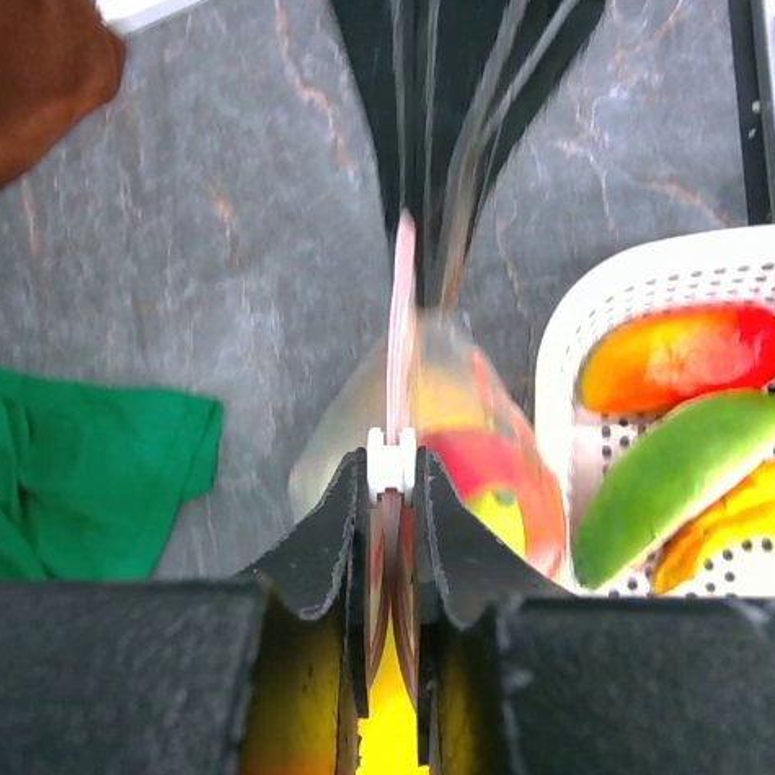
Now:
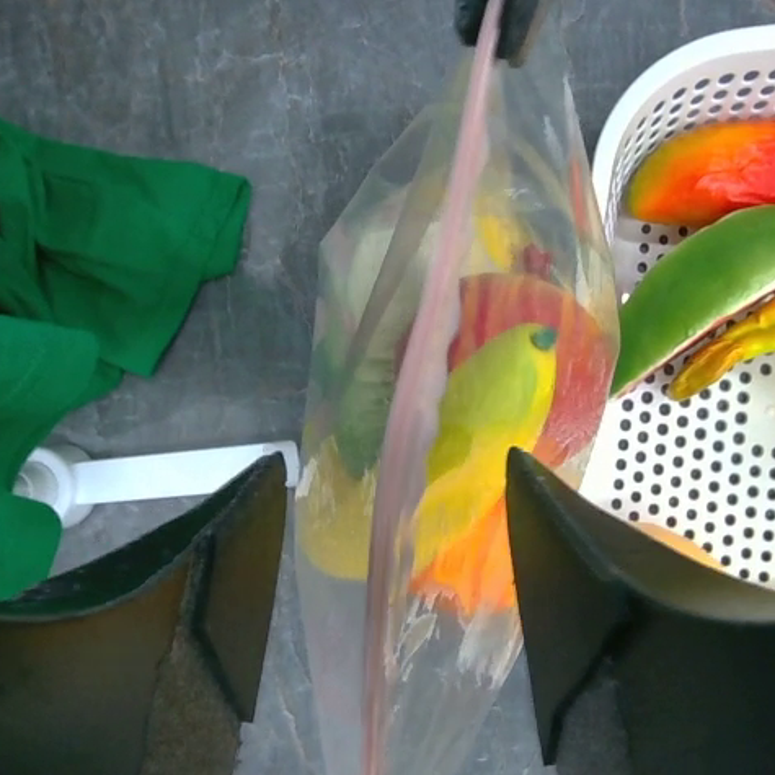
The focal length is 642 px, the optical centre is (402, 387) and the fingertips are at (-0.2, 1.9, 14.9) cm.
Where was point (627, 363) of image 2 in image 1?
[601, 563]
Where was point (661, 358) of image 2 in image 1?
[633, 558]
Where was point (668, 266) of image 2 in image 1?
[625, 468]
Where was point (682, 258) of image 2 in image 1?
[638, 460]
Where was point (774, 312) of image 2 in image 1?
[740, 498]
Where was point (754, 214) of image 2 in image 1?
[701, 408]
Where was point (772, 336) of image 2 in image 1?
[742, 526]
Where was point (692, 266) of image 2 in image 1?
[648, 468]
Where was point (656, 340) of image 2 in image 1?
[626, 540]
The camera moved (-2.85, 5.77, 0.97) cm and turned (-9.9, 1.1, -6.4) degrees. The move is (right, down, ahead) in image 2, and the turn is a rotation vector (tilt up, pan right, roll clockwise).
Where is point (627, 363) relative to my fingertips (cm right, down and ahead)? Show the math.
In image 1: (601, 563)
Lens distortion: small
With the camera's turn undone = (601, 563) rotated by (9.9, -1.1, 6.4) degrees = (567, 467)
Disparity in y = 467 - 363 = 104 px
Pixels from centre = 467 - 387 = 80 px
Depth = (focal length · move down - pixels from centre · move ahead) / disparity = (642 · 5.77 - 80 · 0.97) / 104 = (3704.34 - 77.6) / 104 = 3626.74 / 104 = 34.9 cm
Right of the camera = (x - centre x) · depth / focal length = (627 - 402) · 34.9 / 642 = 12.2 cm
Down from the camera = (y - centre y) · depth / focal length = (363 - 387) · 34.9 / 642 = -1.3 cm
Offset = (right, down, depth) - fingertips = (12.2, -1.3, 34.9) - (-0.2, 1.9, 14.9) = (12.4, -3.2, 20.0) cm
Between the fingers? no
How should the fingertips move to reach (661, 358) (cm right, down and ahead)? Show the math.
In image 1: (633, 558)
Lens distortion: small
With the camera's turn undone = (633, 558) rotated by (9.9, -1.1, 6.4) degrees = (598, 466)
Disparity in y = 466 - 358 = 108 px
Pixels from centre = 466 - 387 = 79 px
Depth = (focal length · move down - pixels from centre · move ahead) / disparity = (642 · 5.77 - 79 · 0.97) / 108 = (3704.34 - 76.63) / 108 = 3627.71 / 108 = 33.6 cm
Right of the camera = (x - centre x) · depth / focal length = (661 - 402) · 33.6 / 642 = 13.6 cm
Down from the camera = (y - centre y) · depth / focal length = (358 - 387) · 33.6 / 642 = -1.5 cm
Offset = (right, down, depth) - fingertips = (13.6, -1.5, 33.6) - (-0.2, 1.9, 14.9) = (13.8, -3.4, 18.7) cm
Between the fingers? no
